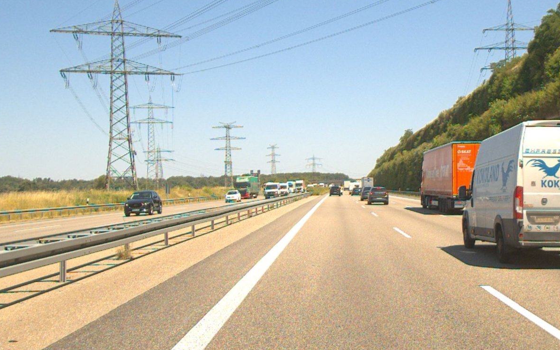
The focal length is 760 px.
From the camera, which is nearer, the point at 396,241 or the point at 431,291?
the point at 431,291

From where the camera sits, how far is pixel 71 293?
1169 cm

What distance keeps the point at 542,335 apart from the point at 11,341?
5446 millimetres

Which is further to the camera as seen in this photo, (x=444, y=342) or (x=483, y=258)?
(x=483, y=258)

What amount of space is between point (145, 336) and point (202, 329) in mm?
660

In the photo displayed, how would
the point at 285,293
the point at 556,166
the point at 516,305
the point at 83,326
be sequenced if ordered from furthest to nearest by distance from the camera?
the point at 556,166, the point at 285,293, the point at 516,305, the point at 83,326

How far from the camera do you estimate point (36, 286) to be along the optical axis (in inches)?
497

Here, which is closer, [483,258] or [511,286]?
[511,286]

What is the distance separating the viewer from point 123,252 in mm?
16863

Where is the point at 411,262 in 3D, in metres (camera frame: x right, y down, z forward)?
(2.73, 1.74, 15.63)

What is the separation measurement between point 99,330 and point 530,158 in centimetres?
853

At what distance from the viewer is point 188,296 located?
10.9 metres

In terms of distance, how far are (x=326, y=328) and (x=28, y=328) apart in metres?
3.29

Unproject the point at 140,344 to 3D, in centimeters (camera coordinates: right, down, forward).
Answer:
(-136, 159, 764)

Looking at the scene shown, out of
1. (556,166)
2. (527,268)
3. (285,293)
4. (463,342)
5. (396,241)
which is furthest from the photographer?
(396,241)

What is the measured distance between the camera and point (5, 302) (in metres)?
11.0

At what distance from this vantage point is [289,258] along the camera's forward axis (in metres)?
16.5

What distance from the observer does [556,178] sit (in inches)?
510

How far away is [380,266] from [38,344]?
8326 mm

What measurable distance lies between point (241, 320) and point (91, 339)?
1.81 metres

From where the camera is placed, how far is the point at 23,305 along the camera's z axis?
34.8ft

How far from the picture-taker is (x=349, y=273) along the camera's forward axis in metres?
13.8

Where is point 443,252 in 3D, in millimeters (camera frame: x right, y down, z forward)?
(3951, 1779, 18141)
